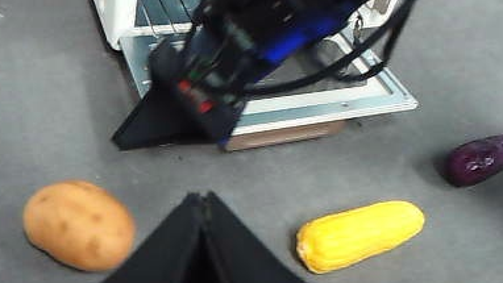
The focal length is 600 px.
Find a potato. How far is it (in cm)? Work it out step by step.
Location: (75, 221)
Edge pixels: (57, 260), (103, 189)
Span in pixels = √((103 - 57)² + (260 - 189)²) = 85 px
Physical span ≈ 6.4 cm
Depth = focal length · physical span / span in pixels = 600 · 6.4 / 85 = 45.2 cm
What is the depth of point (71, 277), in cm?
48.9
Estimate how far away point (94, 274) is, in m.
0.49
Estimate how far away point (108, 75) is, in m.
0.66
